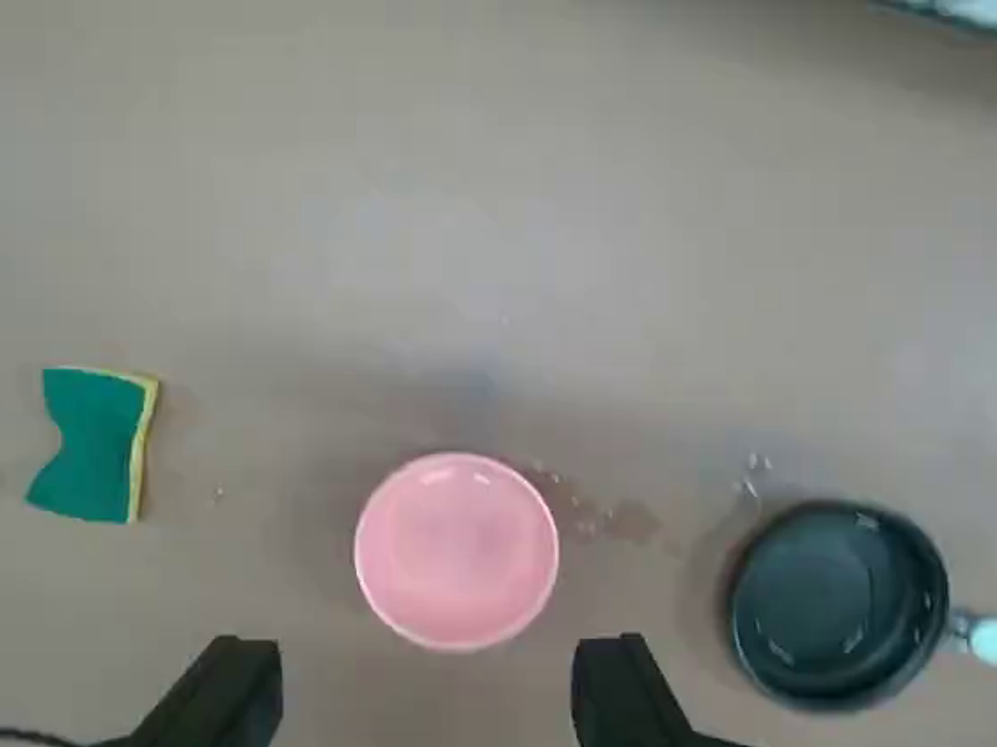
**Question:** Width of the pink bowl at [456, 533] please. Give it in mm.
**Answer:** 136 mm

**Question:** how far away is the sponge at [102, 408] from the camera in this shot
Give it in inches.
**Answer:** 18.6 in

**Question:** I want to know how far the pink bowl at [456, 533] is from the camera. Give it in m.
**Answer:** 0.488 m

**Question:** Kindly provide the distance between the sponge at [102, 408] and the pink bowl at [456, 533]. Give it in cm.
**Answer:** 26.1 cm

